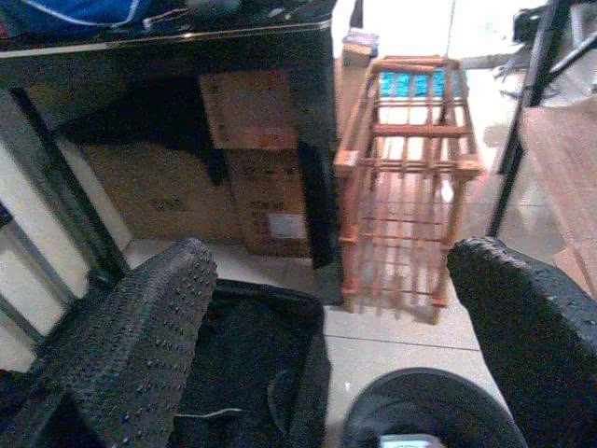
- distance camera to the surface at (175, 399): 7.5 centimeters
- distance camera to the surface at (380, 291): 94.2 centimeters
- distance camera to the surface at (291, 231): 96.8 centimeters
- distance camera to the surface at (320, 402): 65.6 centimeters
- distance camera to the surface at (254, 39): 53.8 centimeters
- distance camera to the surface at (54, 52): 60.1 centimeters
